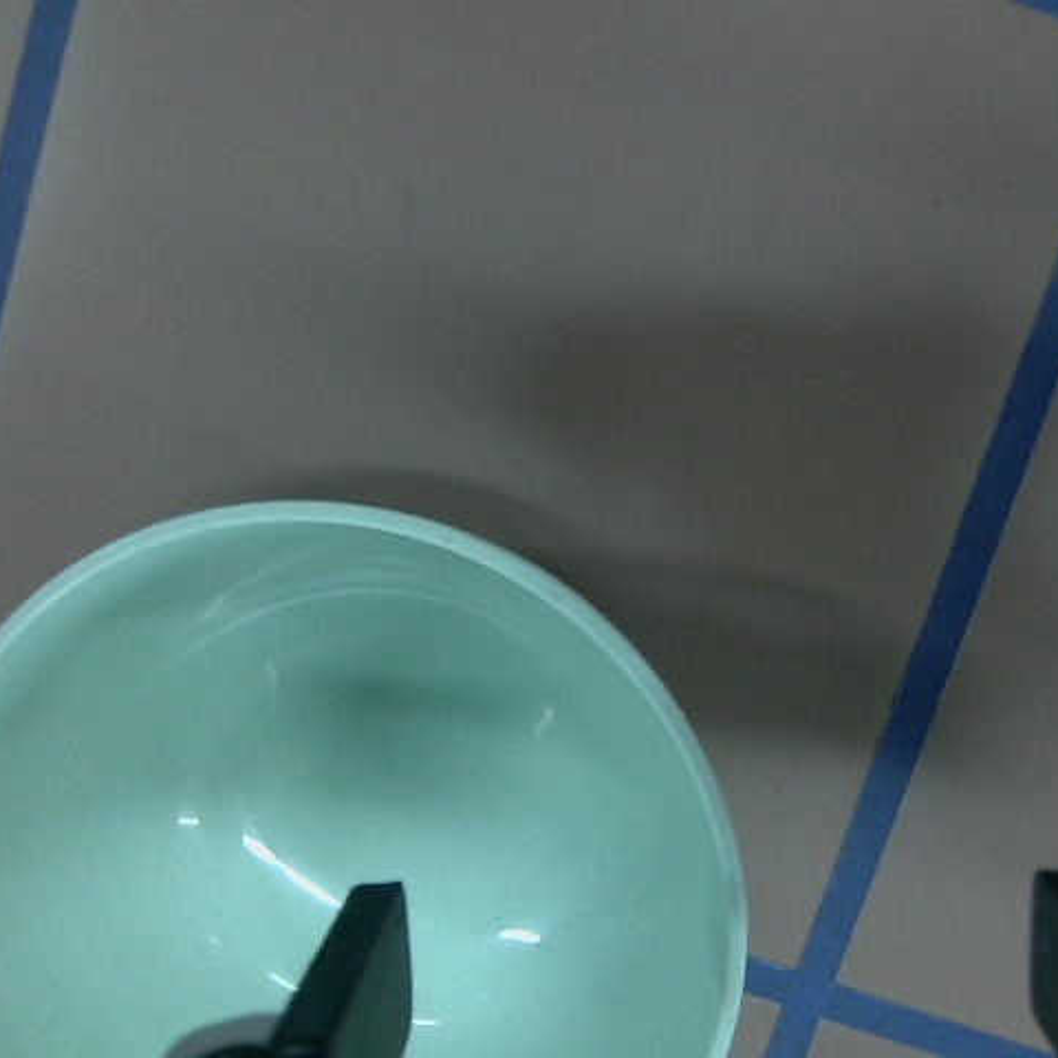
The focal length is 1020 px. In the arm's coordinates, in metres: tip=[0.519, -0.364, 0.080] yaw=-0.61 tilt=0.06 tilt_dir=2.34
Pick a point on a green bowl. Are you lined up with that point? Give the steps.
Green bowl: at (267, 706)
Spot straight below the gripper: (710, 746)
Offset right in the image: about -0.100 m
Offset up in the image: about 0.013 m
Image right, in the arm's axes = (cos(yaw), sin(yaw)) = (cos(-0.61), sin(-0.61)) = (0.820, -0.573)
Image up, in the arm's axes = (-sin(yaw), cos(yaw)) = (0.573, 0.820)
Move = offset right * image right + offset up * image up = -0.100 * (0.820, -0.573) + 0.013 * (0.573, 0.820) = (-0.075, 0.068) m
New position = tip + move = (0.519, -0.364) + (-0.075, 0.068) = (0.444, -0.296) m
Distance to move = sqrt((-0.075)^2 + 0.068^2) = 0.101 m
Lined up (within 0.02 m)? 0.101 >= 0.02, so no
